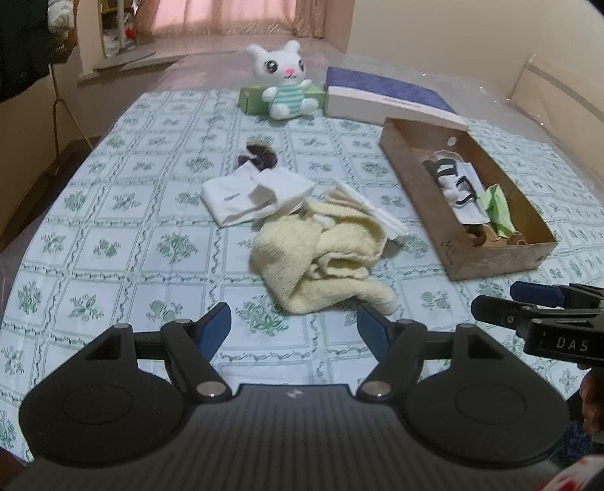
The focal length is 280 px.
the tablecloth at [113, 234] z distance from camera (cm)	31.6
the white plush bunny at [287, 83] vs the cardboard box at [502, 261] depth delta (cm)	21.5
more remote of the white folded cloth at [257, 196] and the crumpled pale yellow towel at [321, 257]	white folded cloth
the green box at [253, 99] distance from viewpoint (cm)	55.9
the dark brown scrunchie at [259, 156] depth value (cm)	40.7
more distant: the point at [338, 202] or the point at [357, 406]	point at [338, 202]
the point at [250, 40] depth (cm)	141.2
